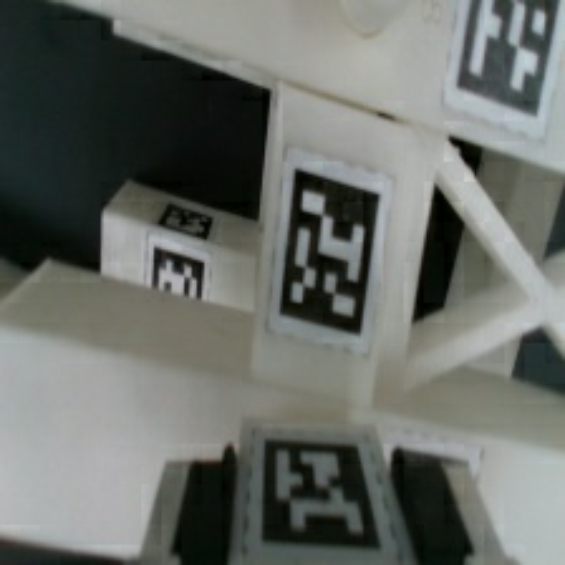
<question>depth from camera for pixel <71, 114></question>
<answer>17.8 centimeters.</answer>
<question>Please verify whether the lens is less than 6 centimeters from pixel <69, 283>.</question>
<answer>No.</answer>
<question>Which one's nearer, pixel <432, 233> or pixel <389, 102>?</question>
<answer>Pixel <389, 102>.</answer>
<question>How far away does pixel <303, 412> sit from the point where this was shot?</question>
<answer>9.7 centimeters.</answer>
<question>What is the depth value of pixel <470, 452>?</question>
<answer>10.5 centimeters.</answer>
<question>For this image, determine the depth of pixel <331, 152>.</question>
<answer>9.0 centimeters.</answer>
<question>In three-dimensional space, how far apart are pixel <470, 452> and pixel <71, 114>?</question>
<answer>17.4 centimeters.</answer>
